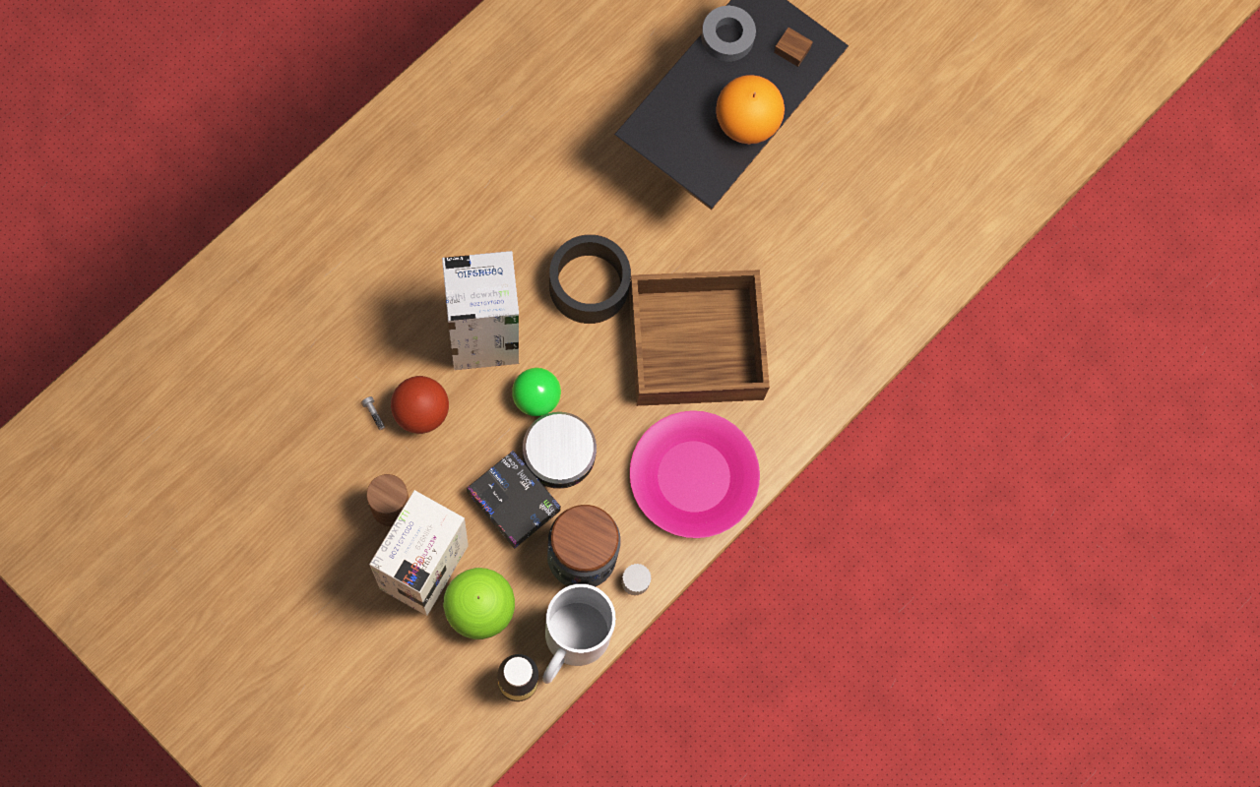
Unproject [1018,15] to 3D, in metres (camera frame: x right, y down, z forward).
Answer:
(0.488, -0.476, 2.429)

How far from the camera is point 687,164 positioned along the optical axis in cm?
220.1

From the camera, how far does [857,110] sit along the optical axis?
93.82 inches

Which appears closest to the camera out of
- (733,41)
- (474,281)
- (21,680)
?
(474,281)

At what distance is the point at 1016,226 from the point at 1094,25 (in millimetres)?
294

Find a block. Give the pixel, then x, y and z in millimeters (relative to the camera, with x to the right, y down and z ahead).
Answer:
[792,46], at (188, -400, 2229)

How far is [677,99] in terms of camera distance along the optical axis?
2.222 metres

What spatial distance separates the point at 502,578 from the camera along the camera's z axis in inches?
84.74

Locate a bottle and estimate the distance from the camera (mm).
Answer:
(518, 678), 2082 mm

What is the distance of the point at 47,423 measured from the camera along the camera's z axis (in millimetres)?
2225

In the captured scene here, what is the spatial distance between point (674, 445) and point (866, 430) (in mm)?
1017

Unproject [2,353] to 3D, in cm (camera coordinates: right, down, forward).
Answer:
(-102.8, -6.5, 316.6)

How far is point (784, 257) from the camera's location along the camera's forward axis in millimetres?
2327

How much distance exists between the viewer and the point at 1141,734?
3105 mm

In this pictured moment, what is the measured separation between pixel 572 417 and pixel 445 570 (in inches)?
9.25

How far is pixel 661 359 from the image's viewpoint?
2.282m

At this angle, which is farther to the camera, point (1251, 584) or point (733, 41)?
point (1251, 584)

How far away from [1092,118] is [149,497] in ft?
4.030
